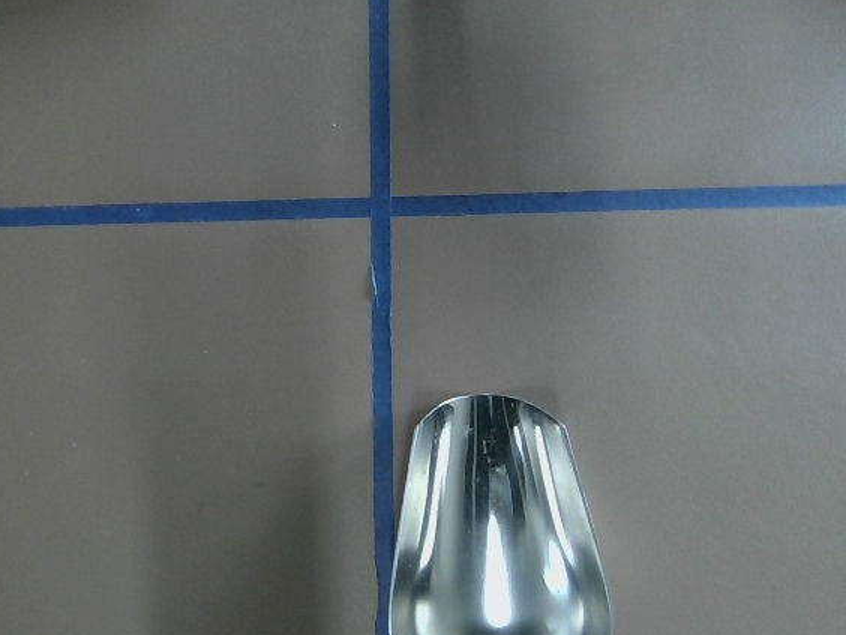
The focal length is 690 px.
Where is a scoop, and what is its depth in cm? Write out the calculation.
Pixel: (501, 617)
Edge pixels: (396, 547), (596, 547)
Apparent size = 596 - 396 = 200 px
True size ≈ 9.3 cm
Depth = focal length * true size / apparent size = 690 * 9.3 / 200 = 32.1 cm
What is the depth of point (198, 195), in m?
0.351
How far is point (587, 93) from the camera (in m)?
0.339
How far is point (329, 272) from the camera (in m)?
0.347
